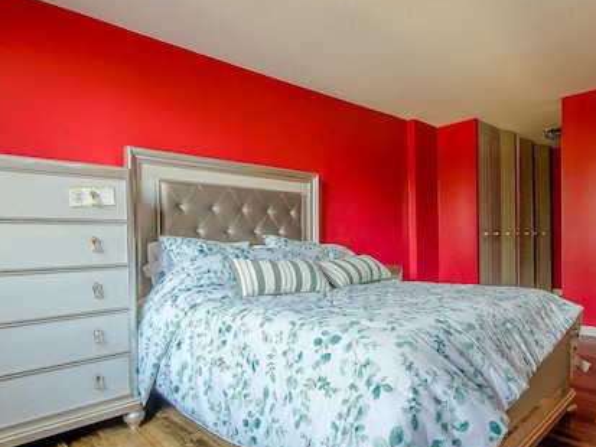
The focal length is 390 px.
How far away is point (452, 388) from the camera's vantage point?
105 centimetres

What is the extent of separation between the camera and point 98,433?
80.3 inches

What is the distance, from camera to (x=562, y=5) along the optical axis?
227cm

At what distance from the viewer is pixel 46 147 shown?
2.40m

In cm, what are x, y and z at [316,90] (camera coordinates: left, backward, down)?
(-20, -369, -120)

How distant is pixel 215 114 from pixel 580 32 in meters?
2.59

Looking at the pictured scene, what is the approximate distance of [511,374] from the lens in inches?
48.8

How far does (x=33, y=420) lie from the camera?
1.81 m

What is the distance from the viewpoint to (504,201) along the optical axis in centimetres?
480

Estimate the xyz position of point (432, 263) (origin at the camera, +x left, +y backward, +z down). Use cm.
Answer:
(-169, -467, 51)

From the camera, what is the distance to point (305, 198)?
3424 millimetres

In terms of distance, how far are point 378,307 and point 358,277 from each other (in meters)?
0.91

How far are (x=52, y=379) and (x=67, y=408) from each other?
0.52 feet

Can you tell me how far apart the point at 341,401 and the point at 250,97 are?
8.83 feet

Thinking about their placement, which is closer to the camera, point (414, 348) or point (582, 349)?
point (414, 348)

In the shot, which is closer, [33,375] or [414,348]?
[414,348]

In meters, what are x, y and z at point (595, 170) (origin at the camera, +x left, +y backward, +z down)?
(-2.89, -3.56, -0.50)

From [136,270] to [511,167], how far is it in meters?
4.66

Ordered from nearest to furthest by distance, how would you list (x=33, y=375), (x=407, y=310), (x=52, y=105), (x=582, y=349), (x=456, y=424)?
(x=456, y=424) → (x=407, y=310) → (x=33, y=375) → (x=52, y=105) → (x=582, y=349)

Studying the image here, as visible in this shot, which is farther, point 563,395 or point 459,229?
point 459,229

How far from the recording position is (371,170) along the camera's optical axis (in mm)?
4141

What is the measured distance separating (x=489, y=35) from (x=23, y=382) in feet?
10.9

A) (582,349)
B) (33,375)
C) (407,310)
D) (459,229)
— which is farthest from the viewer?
(459,229)
